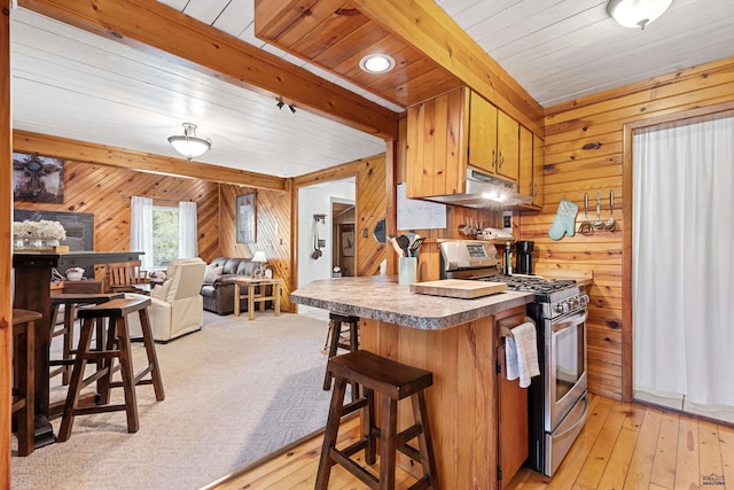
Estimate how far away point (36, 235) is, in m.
2.143
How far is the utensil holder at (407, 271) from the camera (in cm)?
196.0
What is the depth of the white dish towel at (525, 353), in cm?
147.9
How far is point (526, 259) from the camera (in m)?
2.951
